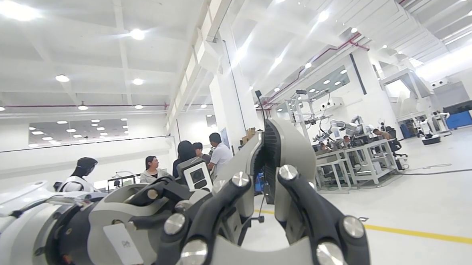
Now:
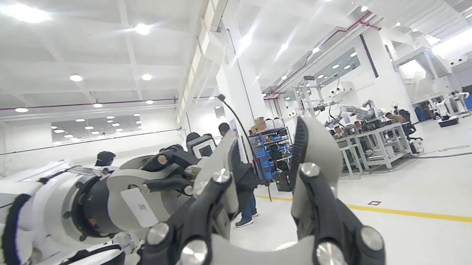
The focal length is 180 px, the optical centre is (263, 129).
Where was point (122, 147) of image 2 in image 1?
[105, 153]
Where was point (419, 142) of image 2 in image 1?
[404, 159]
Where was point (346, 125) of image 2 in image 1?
[336, 139]
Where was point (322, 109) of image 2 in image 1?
[313, 122]
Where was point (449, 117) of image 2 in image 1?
[432, 135]
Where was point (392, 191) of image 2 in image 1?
[379, 206]
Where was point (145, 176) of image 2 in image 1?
[132, 211]
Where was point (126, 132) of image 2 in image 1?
[111, 137]
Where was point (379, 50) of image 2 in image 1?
[367, 69]
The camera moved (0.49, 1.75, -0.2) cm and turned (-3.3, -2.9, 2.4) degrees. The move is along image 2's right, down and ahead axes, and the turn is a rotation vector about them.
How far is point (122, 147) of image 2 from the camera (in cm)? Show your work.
In image 1: (105, 153)
Lens distortion: small
With the camera's turn undone = (105, 153) rotated by (3.3, 2.9, -2.4) degrees = (122, 148)
Disparity in y = 148 - 147 = 1 px, too small to triangulate
Depth by eye ≈ 622.5 cm
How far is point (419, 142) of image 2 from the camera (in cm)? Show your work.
In image 1: (404, 159)
Lens distortion: small
With the camera's turn undone = (404, 159) rotated by (3.3, 2.9, -2.4) degrees = (419, 143)
Disparity in y = 143 - 142 = 1 px, too small to triangulate
Depth by eye ≈ 400.7 cm
